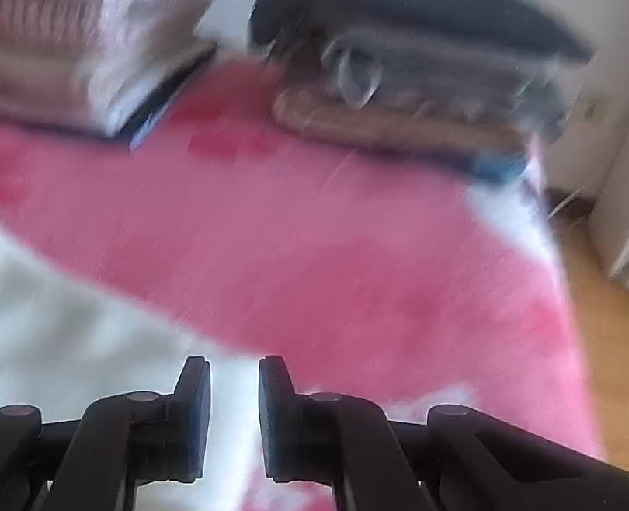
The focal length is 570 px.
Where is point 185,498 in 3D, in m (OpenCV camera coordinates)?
(-0.045, 0.090, 0.197)

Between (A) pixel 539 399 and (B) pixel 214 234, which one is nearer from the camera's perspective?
(A) pixel 539 399

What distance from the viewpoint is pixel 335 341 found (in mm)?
307

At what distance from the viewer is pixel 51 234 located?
33.9 cm

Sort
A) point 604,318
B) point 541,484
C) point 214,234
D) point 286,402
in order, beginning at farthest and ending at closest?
point 604,318 → point 214,234 → point 286,402 → point 541,484

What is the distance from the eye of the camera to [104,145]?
1.396 ft

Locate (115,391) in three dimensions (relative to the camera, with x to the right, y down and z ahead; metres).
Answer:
(-0.082, 0.058, 0.228)

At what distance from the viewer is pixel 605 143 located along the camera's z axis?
4.549ft

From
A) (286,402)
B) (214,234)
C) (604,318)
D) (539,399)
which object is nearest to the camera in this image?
(286,402)

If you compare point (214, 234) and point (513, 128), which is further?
point (513, 128)

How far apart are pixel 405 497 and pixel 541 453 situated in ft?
0.08

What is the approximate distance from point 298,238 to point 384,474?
301 millimetres

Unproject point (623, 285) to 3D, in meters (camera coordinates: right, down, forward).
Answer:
(0.744, 0.076, 1.248)

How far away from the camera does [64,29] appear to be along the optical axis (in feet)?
1.30

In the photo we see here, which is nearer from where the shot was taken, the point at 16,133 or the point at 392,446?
the point at 392,446

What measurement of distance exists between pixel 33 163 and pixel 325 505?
322mm

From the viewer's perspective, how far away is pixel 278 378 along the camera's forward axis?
113mm

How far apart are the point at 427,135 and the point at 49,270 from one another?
12.53 inches

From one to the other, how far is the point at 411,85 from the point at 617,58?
1112 mm

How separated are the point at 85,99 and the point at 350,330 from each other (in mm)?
281

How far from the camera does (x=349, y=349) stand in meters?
0.30

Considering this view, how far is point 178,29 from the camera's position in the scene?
51.9 cm

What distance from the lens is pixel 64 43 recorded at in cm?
40.5
